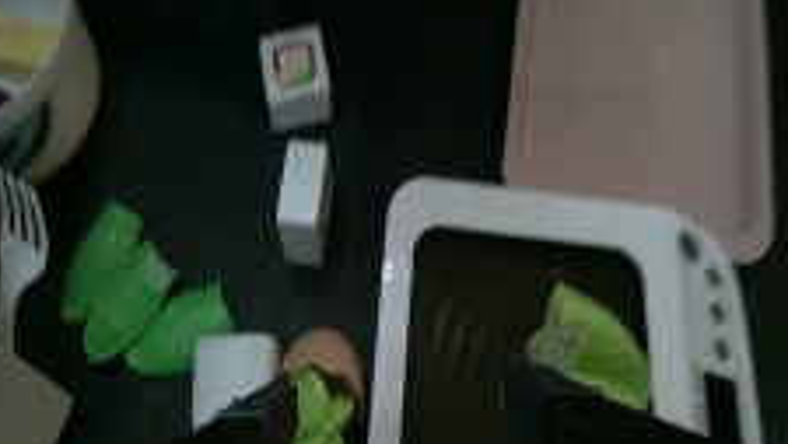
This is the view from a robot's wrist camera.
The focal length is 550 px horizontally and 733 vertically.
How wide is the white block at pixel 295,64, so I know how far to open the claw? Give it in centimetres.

3.3 cm

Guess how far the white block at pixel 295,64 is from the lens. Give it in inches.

12.2 in

